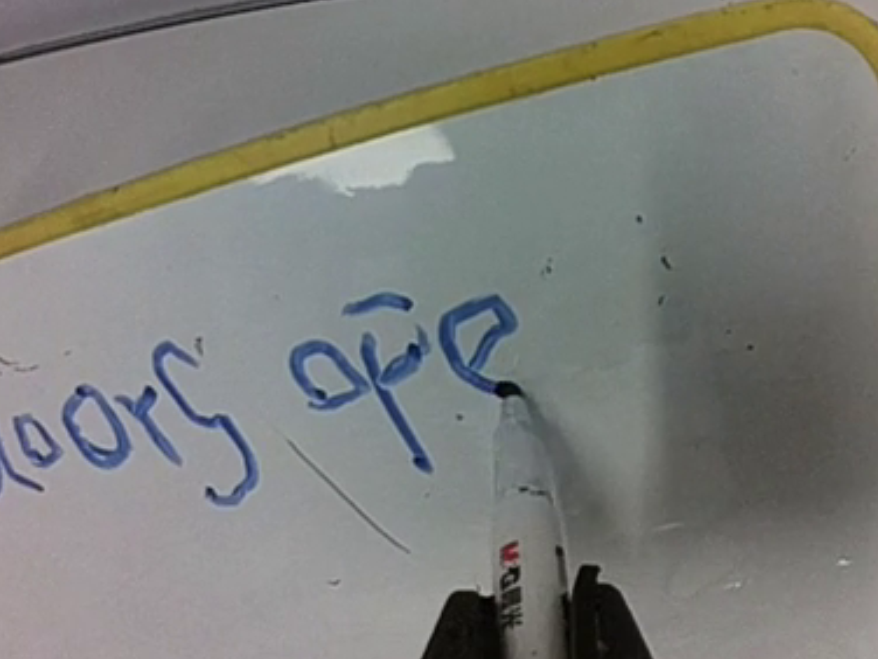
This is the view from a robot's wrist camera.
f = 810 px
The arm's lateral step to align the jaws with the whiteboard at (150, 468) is 8.2 centimeters to the left.
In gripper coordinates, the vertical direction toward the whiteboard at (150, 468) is down.
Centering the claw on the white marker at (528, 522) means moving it 0.2 centimeters to the left and 0.4 centimeters up.
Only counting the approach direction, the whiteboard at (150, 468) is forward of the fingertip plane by 5.2 centimeters.
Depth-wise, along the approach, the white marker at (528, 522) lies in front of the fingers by 1.5 centimeters.
